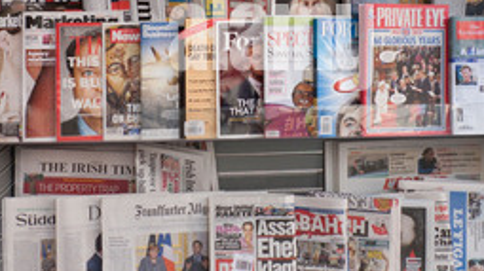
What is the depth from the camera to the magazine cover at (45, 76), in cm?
199.3
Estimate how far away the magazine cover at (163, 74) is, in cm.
199.3
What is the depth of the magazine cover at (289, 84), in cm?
201.0
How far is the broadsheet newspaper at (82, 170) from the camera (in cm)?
217.4
